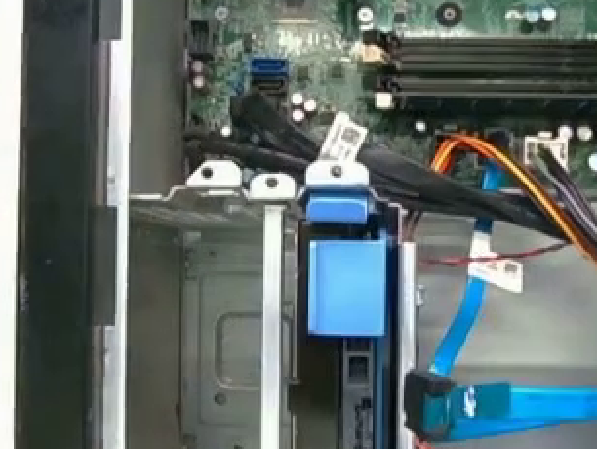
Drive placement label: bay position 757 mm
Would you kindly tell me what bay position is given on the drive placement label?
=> The bay position given is 757 mm.
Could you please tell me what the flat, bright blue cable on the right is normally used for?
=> A cable like that is normally used to carry data between parts inside a computer.
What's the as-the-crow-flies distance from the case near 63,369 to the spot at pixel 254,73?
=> The segment joining the case near 63,369 and the spot at pixel 254,73 has a length of 0.194 m.
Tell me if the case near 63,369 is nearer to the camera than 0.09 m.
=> No.
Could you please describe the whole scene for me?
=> This is a view into an open computer, with a metal frame and drive bay on the left and a green circuit board along the top. Black, orange and bright blue cables run across the middle and right side. A blue plastic part sits in the bay near the centre.
